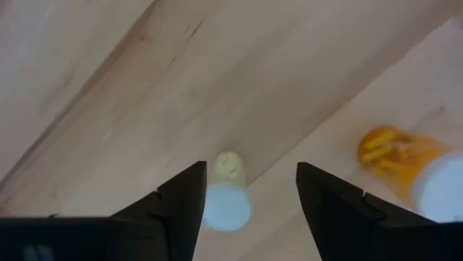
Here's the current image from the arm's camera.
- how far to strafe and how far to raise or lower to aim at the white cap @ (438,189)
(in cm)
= 9.5 to the right, then 1.3 down
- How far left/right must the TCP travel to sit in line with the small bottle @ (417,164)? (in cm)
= 8.9 to the right
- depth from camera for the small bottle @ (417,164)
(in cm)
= 12.5
